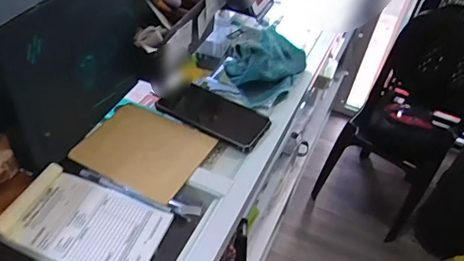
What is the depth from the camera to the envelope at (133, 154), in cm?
55.7
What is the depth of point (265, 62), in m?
0.615
